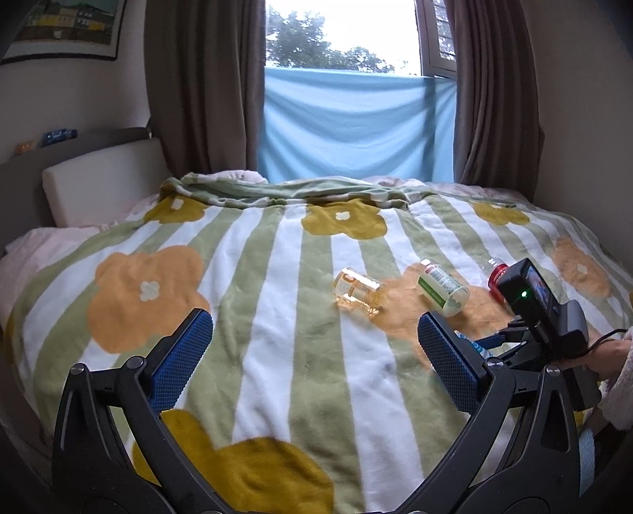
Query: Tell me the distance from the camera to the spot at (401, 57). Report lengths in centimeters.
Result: 97.8 cm
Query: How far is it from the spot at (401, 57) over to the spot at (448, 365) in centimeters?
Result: 144.9 cm
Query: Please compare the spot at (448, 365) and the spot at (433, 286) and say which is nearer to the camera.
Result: the spot at (448, 365)
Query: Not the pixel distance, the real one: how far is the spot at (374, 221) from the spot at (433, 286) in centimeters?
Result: 33.4 cm
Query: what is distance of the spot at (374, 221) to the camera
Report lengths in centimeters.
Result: 68.1 cm
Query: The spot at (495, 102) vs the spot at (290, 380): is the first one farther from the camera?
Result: yes
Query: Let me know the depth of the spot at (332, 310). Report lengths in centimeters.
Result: 39.8 cm
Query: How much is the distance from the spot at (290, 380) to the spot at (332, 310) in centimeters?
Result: 15.0 cm
